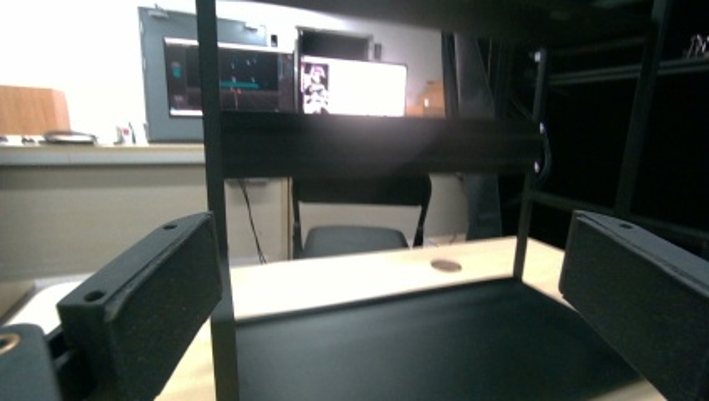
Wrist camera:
Find the distance between the spot at pixel (89, 246) and the camera. Answer in m.
The distance from the camera to the spot at pixel (89, 246) is 1.38m.
Let me know how far beyond the spot at pixel (234, 92) the spot at pixel (59, 77) sits along the viewing direction. Answer in m.
The range offset of the spot at pixel (59, 77) beyond the spot at pixel (234, 92) is 1.33m.
Tell me how far into the scene the spot at pixel (181, 27) sits, measured from the camera. Answer in m.
The spot at pixel (181, 27) lies at roughly 3.40m from the camera.
I'd like the distance from the camera to the spot at pixel (114, 221). Answer in m.
The photo places the spot at pixel (114, 221) at a depth of 1.40m.
Could you work out the distance between the spot at pixel (114, 221) and the spot at pixel (534, 77), in m?
The distance from the spot at pixel (114, 221) to the spot at pixel (534, 77) is 1.75m.
From where the camera stands, is the spot at pixel (181, 116) or the spot at pixel (534, 77) closer?
In this photo, of the spot at pixel (181, 116) and the spot at pixel (534, 77), the one closer to the camera is the spot at pixel (534, 77).
